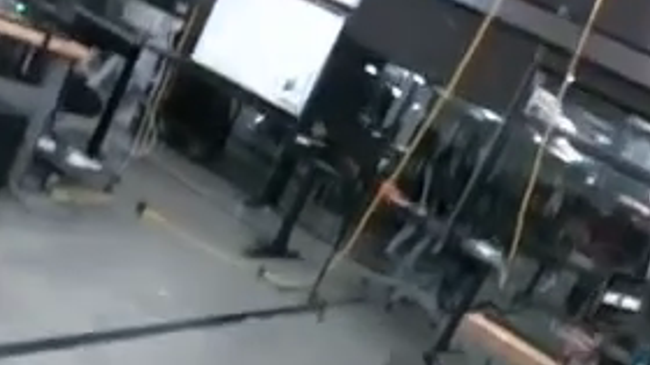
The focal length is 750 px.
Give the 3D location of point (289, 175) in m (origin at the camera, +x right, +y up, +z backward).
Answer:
(-0.259, 0.041, -5.654)

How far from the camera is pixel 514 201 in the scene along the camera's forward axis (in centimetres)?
490.3

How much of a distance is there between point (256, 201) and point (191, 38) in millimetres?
1295

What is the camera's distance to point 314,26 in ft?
16.329

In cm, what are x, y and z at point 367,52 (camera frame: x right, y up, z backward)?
(29.5, 85.6, -511.6)

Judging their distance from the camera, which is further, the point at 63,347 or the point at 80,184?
the point at 80,184

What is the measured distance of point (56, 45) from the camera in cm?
355.4

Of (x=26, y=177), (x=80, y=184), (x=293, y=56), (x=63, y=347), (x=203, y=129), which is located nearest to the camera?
(x=63, y=347)

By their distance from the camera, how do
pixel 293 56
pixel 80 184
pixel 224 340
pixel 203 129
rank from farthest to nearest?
pixel 203 129 → pixel 293 56 → pixel 80 184 → pixel 224 340

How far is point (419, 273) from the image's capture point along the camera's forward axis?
526.7 cm

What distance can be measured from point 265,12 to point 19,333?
3.047 metres

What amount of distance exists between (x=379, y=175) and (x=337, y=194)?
1.424 feet

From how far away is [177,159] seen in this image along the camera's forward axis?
6.127m

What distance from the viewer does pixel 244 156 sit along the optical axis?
5.917 metres

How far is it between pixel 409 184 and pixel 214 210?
1.497 metres

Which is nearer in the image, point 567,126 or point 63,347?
point 63,347

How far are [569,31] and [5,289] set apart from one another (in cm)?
366.0

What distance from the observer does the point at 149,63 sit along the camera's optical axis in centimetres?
507.1

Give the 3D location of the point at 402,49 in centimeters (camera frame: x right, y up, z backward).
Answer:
(53.0, 87.6, -513.3)

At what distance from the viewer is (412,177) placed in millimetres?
5012

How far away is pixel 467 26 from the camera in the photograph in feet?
16.447

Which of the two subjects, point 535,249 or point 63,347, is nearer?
point 63,347

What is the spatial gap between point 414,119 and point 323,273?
1270 millimetres
